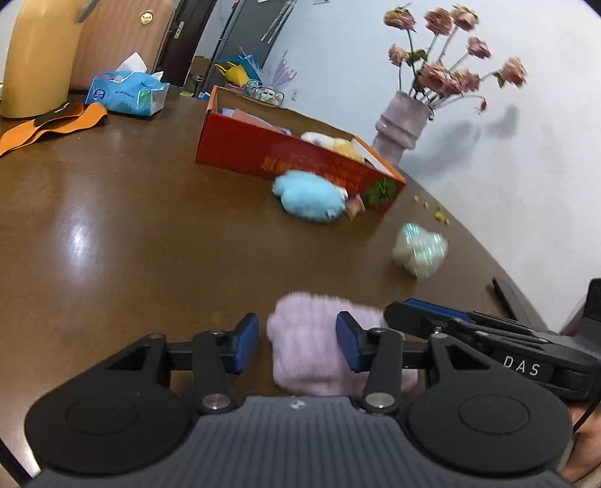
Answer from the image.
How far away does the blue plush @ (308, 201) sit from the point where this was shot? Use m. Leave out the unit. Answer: 0.319
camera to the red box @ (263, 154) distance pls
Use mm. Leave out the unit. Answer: 347
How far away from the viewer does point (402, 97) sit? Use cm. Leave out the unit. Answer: 67.8
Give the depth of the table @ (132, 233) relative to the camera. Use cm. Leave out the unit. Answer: 19.7
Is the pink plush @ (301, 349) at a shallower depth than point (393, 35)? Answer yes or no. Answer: yes
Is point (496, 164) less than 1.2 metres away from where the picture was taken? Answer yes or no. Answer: yes
